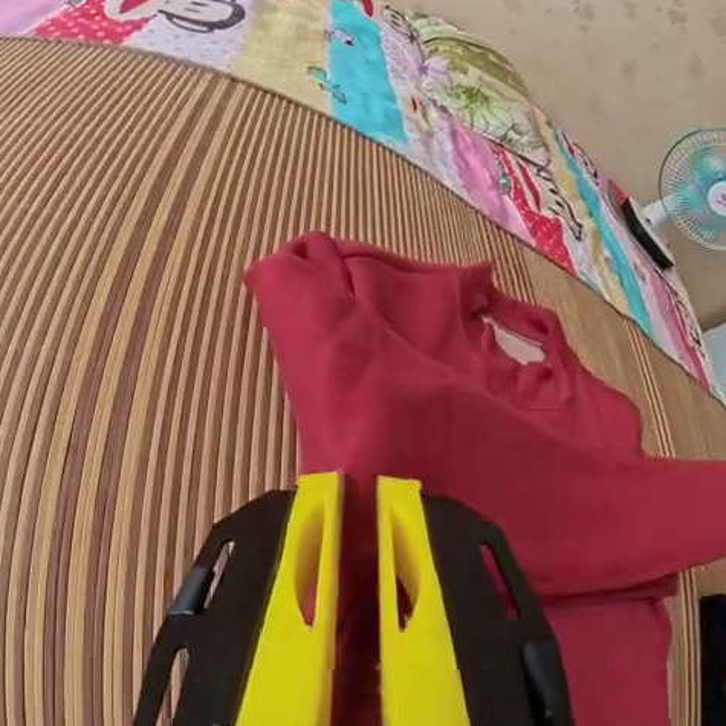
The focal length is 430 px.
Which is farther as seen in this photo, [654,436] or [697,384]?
[697,384]

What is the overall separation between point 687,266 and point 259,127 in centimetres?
183.1

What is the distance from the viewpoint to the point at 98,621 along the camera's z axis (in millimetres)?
128

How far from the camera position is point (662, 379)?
25.45 inches

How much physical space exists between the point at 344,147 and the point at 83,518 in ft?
1.25

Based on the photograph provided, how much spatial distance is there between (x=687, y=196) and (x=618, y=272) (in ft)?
1.70

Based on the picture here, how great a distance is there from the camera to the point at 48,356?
17.1 centimetres

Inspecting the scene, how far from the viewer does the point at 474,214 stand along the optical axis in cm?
50.2

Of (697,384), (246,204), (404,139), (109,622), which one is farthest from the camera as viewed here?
(697,384)

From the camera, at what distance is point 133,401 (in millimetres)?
184

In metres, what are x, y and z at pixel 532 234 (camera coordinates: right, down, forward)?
(0.237, -0.193, 0.594)

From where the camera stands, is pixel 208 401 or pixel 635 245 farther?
pixel 635 245

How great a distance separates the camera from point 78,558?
0.14 meters

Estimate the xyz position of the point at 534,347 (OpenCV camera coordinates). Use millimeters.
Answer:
(158, -20, 389)

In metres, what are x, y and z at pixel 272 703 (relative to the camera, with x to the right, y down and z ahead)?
(-0.015, 0.054, 0.054)

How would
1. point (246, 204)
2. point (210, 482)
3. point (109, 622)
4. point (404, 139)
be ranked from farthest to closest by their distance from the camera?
point (404, 139) > point (246, 204) > point (210, 482) > point (109, 622)

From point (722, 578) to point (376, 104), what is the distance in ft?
2.91

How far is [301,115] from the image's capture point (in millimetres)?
391

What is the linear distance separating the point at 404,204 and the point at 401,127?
0.19 metres

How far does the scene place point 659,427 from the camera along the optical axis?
1.803ft

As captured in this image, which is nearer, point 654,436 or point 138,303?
point 138,303

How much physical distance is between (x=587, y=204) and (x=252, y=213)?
0.88m

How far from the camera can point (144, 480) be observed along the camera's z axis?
0.553ft
